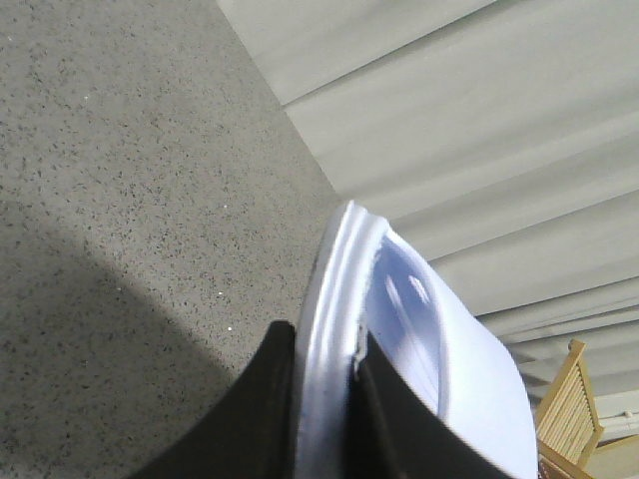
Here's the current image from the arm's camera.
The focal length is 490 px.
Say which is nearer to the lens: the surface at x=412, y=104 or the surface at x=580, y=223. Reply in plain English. I'd say the surface at x=412, y=104.
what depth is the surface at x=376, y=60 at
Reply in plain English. 58.4 cm or so.
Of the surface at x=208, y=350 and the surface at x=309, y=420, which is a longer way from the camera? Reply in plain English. My answer is the surface at x=208, y=350.
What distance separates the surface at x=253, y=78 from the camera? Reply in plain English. The surface at x=253, y=78 sits about 56.0 cm away.
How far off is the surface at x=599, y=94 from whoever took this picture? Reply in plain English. I'd say 61.3 cm.
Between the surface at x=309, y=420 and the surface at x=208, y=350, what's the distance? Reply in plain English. They're about 27.4 cm apart.
